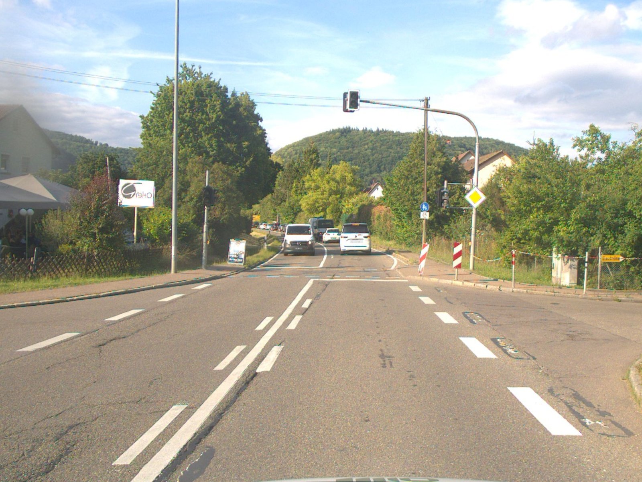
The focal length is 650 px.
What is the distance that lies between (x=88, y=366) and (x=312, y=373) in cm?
276

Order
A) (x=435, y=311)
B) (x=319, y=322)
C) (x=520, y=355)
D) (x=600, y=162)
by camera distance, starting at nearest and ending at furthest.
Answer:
(x=520, y=355), (x=319, y=322), (x=435, y=311), (x=600, y=162)

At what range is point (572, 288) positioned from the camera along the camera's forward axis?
18.7 metres

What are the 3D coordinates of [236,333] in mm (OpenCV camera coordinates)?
(-1280, 1353, 9977)

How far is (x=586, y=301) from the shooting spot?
627 inches

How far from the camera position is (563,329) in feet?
34.9

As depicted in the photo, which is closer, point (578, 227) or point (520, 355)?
point (520, 355)

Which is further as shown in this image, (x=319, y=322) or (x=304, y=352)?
(x=319, y=322)

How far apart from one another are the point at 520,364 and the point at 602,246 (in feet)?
46.2

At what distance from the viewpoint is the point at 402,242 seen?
50.7 metres

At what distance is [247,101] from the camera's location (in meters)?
66.0

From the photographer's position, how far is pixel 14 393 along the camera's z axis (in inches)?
261

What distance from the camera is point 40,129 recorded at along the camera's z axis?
160 ft

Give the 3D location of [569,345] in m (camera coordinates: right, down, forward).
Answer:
(3.48, 1.40, 8.91)

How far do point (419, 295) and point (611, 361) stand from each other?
8.00 m

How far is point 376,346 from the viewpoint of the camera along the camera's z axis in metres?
8.58

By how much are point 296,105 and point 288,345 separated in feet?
111

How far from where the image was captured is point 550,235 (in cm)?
2102

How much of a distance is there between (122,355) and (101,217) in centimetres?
1495

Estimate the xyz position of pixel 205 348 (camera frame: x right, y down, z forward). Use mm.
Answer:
(-1550, 1370, 8778)

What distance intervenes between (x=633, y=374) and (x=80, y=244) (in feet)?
70.0

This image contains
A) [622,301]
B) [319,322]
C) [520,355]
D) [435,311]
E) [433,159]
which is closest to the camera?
[520,355]

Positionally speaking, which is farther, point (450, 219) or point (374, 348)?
point (450, 219)
